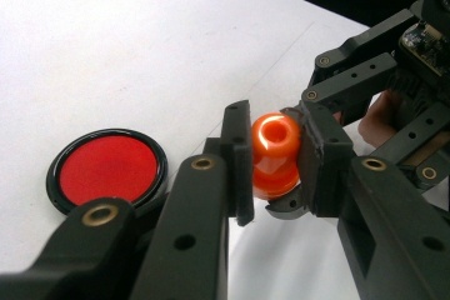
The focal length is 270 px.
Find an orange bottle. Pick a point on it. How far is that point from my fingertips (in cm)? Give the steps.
Where the fingertips would meet: pixel (267, 138), depth ≈ 10.8 cm
Orange bottle: pixel (275, 159), depth ≈ 9.9 cm
Forward = object depth − fingertip depth = 9.9 − 10.8 = -0.9 cm
Right of the fingertips ≈ 0.3 cm
Down from the fingertips ≈ 0.8 cm
Straight-line distance = √(forward² + right² + down²) = √((-0.9)² + 0.3² + 0.8²) = 1.2 cm
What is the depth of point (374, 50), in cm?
14.5
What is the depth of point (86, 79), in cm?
22.9
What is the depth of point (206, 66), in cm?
27.3
